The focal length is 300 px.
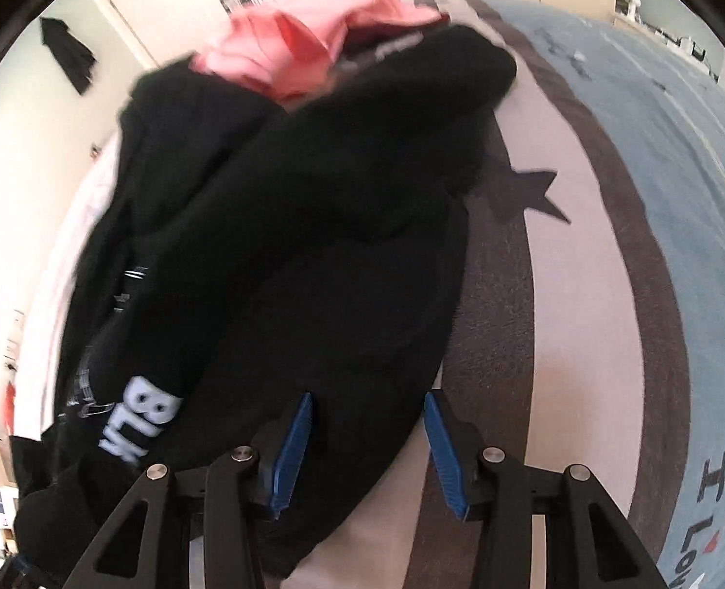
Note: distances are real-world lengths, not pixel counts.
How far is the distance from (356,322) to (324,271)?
3.0 cm

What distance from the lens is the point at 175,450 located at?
0.369ft

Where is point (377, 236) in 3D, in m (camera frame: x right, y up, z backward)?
(0.007, 0.027, -0.139)

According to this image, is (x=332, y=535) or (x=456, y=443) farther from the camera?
(x=332, y=535)

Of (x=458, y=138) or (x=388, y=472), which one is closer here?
(x=388, y=472)

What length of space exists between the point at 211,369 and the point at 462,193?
15.5 centimetres

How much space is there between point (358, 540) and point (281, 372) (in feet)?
0.269

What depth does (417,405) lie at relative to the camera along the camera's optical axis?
11.3 cm

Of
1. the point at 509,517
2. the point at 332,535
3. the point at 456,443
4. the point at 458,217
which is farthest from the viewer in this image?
the point at 458,217

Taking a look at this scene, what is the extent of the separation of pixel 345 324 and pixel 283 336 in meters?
0.029

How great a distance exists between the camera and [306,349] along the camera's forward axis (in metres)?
0.124

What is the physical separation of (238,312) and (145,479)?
0.091 m

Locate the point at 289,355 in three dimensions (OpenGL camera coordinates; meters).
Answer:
(-0.032, -0.026, -0.124)

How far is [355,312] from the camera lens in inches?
5.00

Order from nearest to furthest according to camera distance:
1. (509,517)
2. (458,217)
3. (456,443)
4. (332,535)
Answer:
(509,517)
(456,443)
(332,535)
(458,217)

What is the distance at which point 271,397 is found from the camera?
0.388 ft

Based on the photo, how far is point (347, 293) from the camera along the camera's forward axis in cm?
13.2

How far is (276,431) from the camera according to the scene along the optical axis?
0.276ft

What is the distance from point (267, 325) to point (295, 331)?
0.014 meters

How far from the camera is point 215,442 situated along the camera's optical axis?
0.369 ft

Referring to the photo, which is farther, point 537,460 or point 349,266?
point 349,266

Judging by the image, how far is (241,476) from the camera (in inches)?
2.45

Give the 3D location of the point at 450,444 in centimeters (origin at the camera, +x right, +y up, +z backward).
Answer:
(2.6, -4.4, -7.8)
